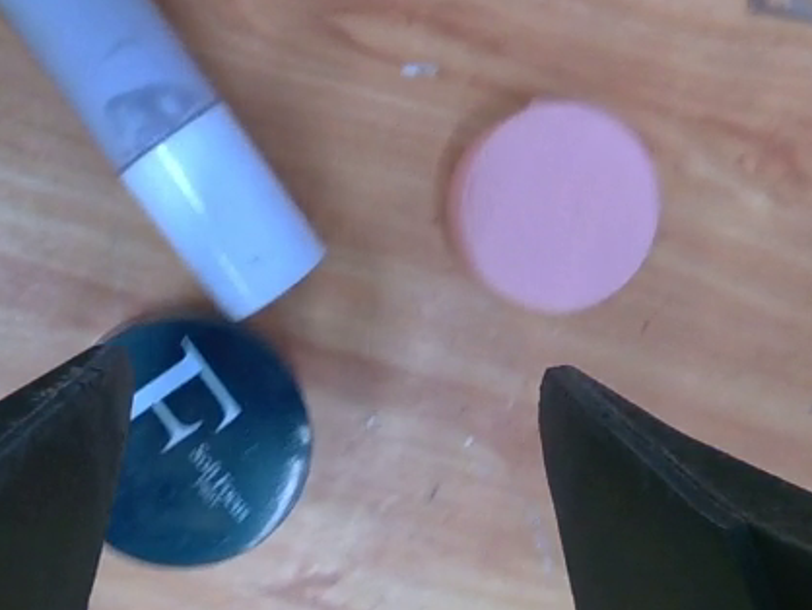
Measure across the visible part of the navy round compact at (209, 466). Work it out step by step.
Real size ≈ 6.2 cm
Endpoints: (209, 317), (209, 564)
Size in pixels = 564 − 317 = 247 px
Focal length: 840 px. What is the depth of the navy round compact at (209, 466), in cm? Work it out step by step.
Depth = focal length × real size / size in pixels = 840 × 6.2 / 247 = 21.1 cm
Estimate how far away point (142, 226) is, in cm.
22.2
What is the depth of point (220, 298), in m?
0.203
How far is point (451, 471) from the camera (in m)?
0.241
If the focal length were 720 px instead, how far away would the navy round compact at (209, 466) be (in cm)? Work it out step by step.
Depth = focal length × real size / size in pixels = 720 × 6.2 / 247 = 18.1 cm
